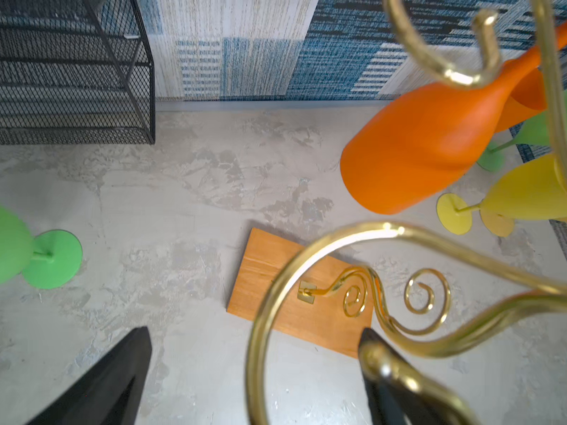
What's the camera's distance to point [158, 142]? I'd say 37.4 centimetres.
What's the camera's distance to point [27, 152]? I'd say 31.4 centimetres.
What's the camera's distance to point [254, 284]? I'd say 34.5 centimetres.
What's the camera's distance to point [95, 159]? I'd say 33.9 centimetres.
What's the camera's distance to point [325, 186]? I'd say 44.2 centimetres.
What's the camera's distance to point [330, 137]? I'd say 47.1 centimetres.
